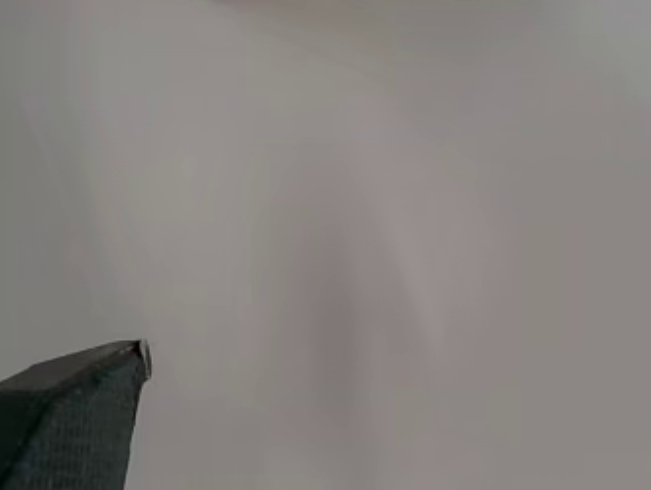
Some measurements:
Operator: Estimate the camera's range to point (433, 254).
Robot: 204mm or so.
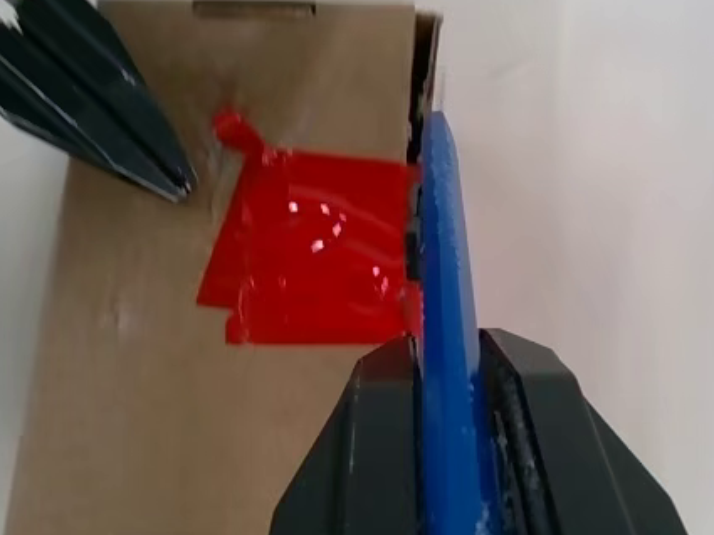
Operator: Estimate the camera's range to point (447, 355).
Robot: 77mm or so.
